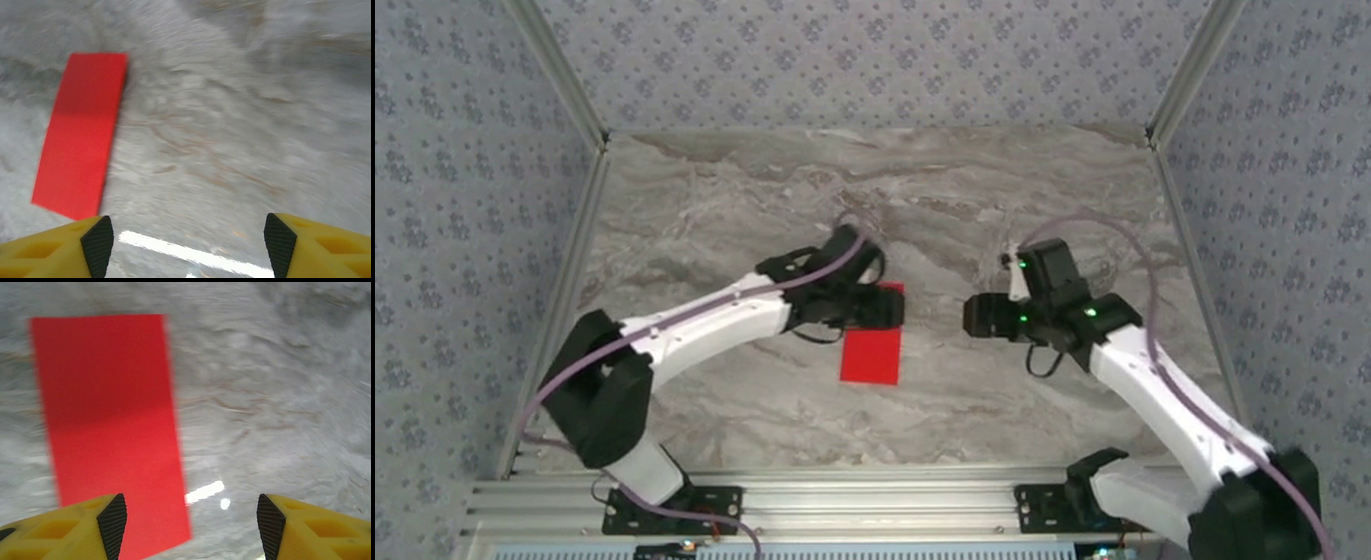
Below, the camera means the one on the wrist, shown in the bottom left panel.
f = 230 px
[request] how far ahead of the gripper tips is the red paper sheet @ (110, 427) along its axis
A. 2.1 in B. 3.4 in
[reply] B.
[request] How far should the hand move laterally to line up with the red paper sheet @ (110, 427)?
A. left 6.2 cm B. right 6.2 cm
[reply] A.
